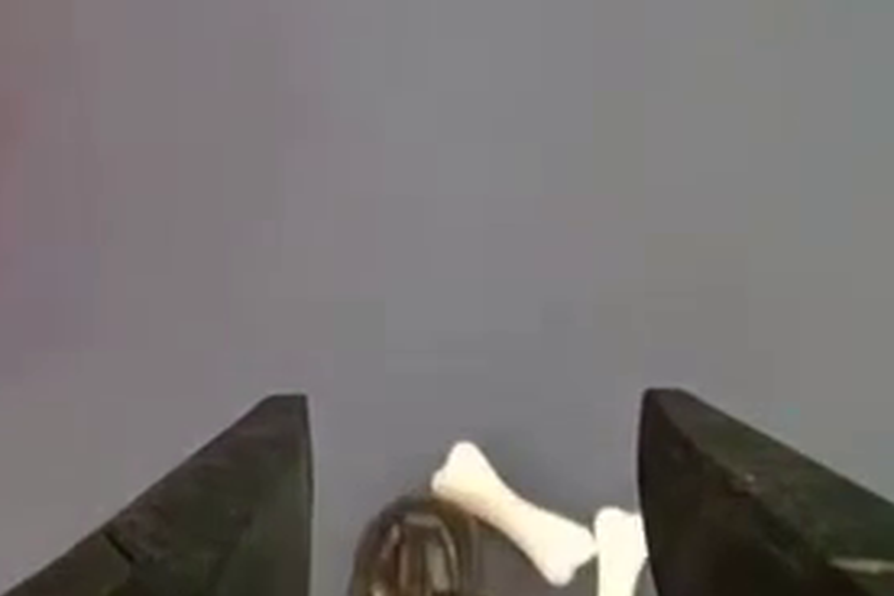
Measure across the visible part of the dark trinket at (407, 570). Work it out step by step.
True size ≈ 1.8 cm
Opposite edges: (355, 557), (477, 587)
Apparent size = sqrt((477 - 355)^2 + (587 - 557)^2) = 126 px
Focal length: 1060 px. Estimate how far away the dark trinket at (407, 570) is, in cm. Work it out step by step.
Depth = focal length * true size / apparent size = 1060 * 1.8 / 126 = 15.1 cm
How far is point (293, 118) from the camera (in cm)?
17.6
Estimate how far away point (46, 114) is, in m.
0.18
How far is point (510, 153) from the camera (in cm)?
17.0
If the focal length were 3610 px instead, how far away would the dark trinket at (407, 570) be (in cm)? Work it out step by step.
Depth = focal length * true size / apparent size = 3610 * 1.8 / 126 = 51.6 cm
